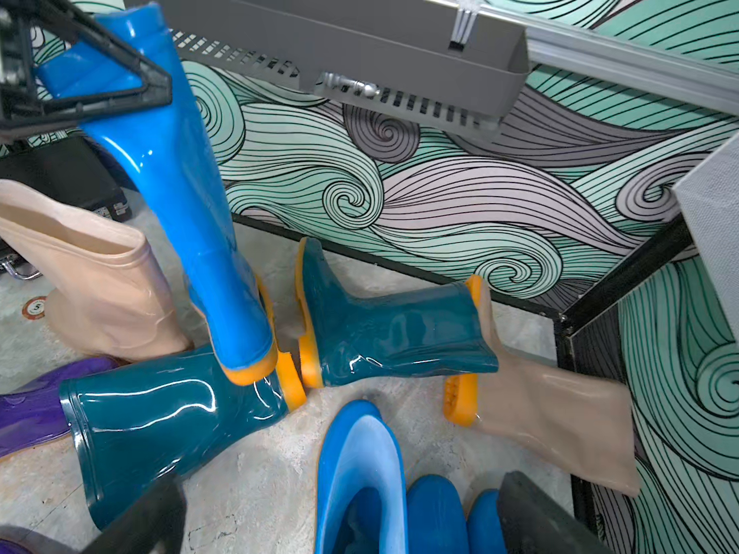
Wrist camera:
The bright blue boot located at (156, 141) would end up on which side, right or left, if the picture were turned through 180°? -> Right
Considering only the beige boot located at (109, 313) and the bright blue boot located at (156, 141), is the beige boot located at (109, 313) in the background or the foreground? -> The background
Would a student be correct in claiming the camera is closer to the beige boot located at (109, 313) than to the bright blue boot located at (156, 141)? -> No
